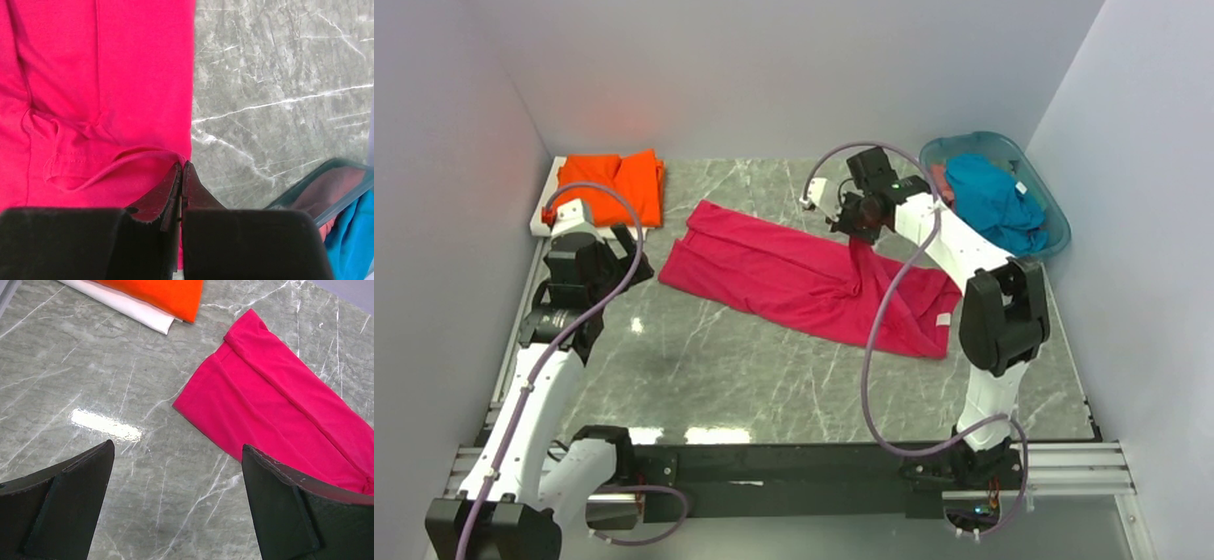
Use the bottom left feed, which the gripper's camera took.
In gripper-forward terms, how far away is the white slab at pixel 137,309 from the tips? Approximately 10.6 in.
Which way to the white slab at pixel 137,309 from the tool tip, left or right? The white slab at pixel 137,309? left.
